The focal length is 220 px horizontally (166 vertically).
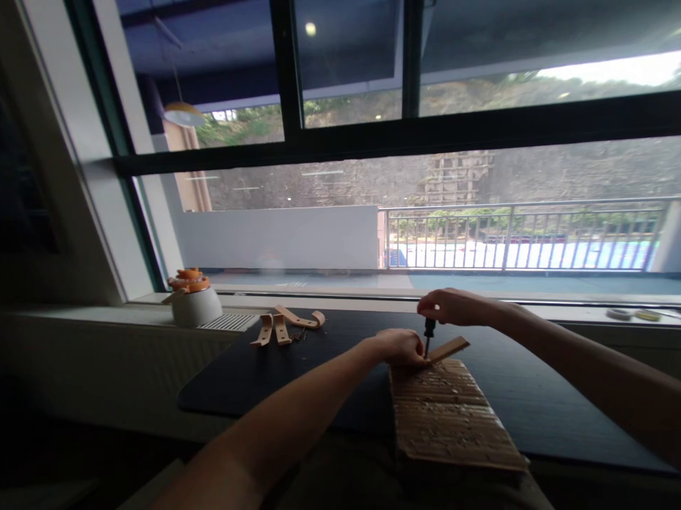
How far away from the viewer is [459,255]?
3.050 meters

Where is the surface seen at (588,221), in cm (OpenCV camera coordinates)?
(327.6, -59.4, 287.0)

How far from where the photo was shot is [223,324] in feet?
2.104

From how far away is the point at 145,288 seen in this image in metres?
0.917

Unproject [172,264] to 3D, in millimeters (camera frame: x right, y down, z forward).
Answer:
(-776, 57, 1032)

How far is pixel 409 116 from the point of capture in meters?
0.607

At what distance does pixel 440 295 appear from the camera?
32.1 cm

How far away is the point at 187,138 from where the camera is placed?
3.326m

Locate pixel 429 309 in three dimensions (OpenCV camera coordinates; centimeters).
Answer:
(13.8, 11.3, 34.3)

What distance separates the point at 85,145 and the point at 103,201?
0.736ft

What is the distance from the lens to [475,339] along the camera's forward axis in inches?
19.25

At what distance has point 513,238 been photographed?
9.433 ft

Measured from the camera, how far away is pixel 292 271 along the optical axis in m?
1.132

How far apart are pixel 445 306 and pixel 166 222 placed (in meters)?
1.189

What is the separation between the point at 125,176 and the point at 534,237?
3.954 m

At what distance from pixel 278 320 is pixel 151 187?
92.5 centimetres
